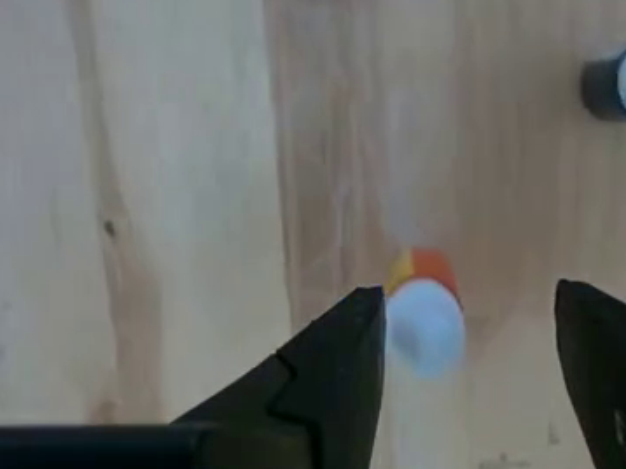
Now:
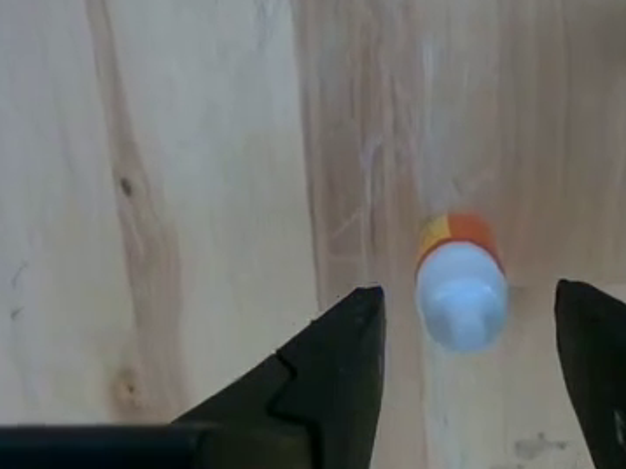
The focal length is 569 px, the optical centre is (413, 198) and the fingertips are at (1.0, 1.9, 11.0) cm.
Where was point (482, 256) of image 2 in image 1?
[443, 291]
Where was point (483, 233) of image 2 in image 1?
[443, 270]
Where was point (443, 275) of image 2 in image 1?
[408, 307]
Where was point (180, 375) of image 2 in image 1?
[158, 406]
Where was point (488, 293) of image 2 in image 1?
[447, 325]
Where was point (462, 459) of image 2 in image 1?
out of view
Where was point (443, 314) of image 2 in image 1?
[408, 342]
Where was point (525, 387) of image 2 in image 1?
[487, 410]
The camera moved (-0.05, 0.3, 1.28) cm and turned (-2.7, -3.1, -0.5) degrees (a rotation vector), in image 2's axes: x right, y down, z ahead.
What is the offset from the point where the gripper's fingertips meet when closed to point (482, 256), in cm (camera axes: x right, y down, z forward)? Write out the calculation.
In image 1: (443, 291)
Lens distortion: small
Without the rotation = (443, 291) rotated by (2.7, 3.1, 0.5) degrees = (473, 264)
Parallax in x = 473 - 482 = -9 px, too small to triangulate
Estimated depth ≈ 10.9 cm
Right of the camera = (x - centre x) · depth / focal length = (482 - 413) · 10.9 / 569 = 1.3 cm
Down from the camera = (y - centre y) · depth / focal length = (256 - 198) · 10.9 / 569 = 1.1 cm
From the fingertips = (right, down, depth) - fingertips = (1.3, 1.1, 10.9) - (1.0, 1.9, 11.0) = (0.3, -0.8, -0.1) cm
Between the fingers? yes
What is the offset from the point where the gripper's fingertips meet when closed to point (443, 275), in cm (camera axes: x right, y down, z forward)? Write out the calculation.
In image 1: (408, 307)
Lens distortion: small
Without the rotation = (408, 307) rotated by (2.7, 3.1, 0.5) degrees = (438, 280)
Parallax in x = 438 - 443 = -5 px, too small to triangulate
Estimated depth ≈ 10.5 cm
Right of the camera = (x - centre x) · depth / focal length = (443 - 413) · 10.5 / 569 = 0.6 cm
Down from the camera = (y - centre y) · depth / focal length = (275 - 198) · 10.5 / 569 = 1.4 cm
From the fingertips = (right, down, depth) - fingertips = (0.6, 1.4, 10.5) - (1.0, 1.9, 11.0) = (-0.4, -0.5, -0.5) cm
Between the fingers? yes
